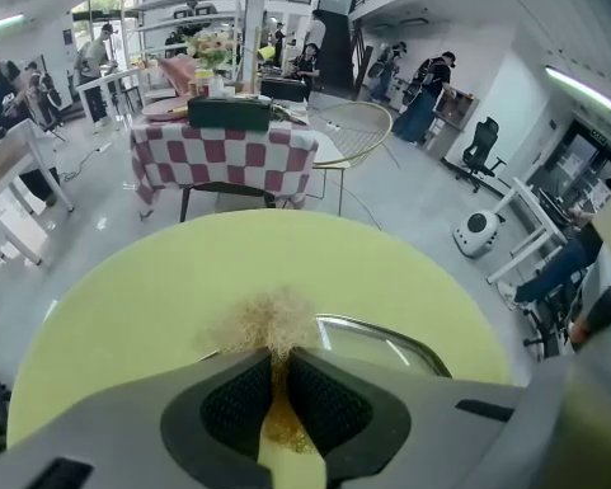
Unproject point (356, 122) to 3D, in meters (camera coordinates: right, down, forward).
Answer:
(0.977, -2.236, 3.246)

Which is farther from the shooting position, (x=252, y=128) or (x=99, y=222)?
(x=99, y=222)

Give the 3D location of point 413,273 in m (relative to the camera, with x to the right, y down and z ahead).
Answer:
(0.137, 0.035, 0.230)

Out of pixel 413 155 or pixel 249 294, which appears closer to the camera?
pixel 249 294

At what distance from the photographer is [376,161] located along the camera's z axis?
2.355 metres

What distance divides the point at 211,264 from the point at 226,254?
19 mm

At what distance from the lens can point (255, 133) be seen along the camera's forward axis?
53.3 cm

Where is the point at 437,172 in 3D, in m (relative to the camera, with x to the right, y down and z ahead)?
(2.204, -1.203, 2.860)

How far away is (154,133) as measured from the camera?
469 mm

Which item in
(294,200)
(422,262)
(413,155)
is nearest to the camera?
(422,262)

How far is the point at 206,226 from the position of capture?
0.632 ft

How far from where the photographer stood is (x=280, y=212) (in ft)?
0.766

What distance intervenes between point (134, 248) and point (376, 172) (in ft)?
7.885

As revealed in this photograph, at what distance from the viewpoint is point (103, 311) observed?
106mm

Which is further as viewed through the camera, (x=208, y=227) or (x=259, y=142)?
(x=259, y=142)

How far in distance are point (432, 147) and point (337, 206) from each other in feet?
10.539

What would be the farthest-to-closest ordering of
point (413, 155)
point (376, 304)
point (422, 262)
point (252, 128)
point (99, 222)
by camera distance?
point (413, 155) → point (99, 222) → point (252, 128) → point (422, 262) → point (376, 304)

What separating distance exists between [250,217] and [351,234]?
0.410 ft

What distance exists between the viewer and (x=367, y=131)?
3.082 metres

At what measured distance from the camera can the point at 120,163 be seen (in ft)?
4.236

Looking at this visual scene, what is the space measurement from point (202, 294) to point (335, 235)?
16.2cm

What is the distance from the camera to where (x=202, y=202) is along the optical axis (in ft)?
3.448

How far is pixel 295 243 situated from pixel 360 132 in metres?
3.388
